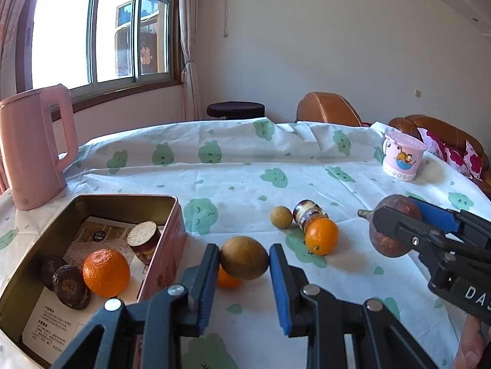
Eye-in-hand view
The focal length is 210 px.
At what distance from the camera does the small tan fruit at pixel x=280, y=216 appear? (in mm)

236 mm

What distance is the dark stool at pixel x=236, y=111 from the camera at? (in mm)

1929 mm

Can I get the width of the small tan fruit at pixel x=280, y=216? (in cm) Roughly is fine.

3 cm

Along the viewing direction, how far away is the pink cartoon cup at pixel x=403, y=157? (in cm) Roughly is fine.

34 cm

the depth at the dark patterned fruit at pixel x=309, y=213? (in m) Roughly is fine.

0.22 m

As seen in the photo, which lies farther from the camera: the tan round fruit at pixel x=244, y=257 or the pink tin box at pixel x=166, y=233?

the pink tin box

